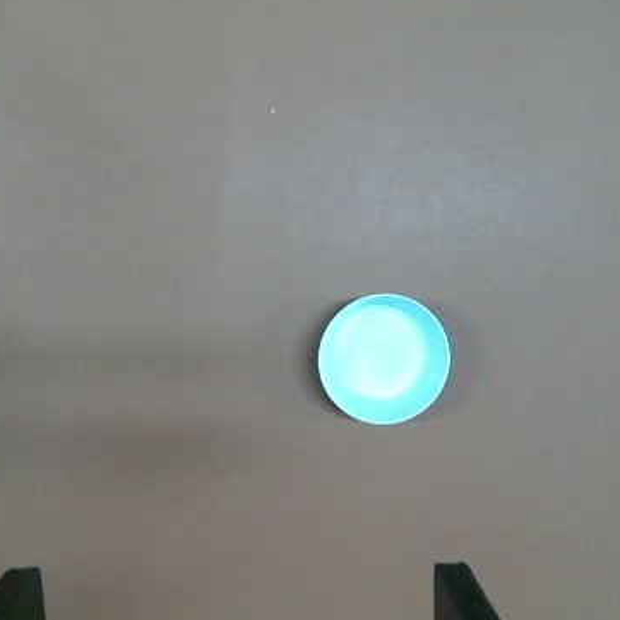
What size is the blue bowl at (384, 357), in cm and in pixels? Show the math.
Real size ≈ 12.1 cm
Edge pixels: (319, 359), (449, 359)
Apparent size = 449 − 319 = 130 px
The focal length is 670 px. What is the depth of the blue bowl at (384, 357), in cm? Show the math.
Depth = focal length × real size ÷ apparent size = 670 × 12.1 ÷ 130 = 62.4 cm
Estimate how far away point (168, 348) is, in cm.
64.8
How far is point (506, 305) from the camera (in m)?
0.638
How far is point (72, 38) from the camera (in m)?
0.614
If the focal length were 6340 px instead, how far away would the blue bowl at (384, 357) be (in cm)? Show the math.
Depth = focal length × real size ÷ apparent size = 6340 × 12.1 ÷ 130 = 590.1 cm
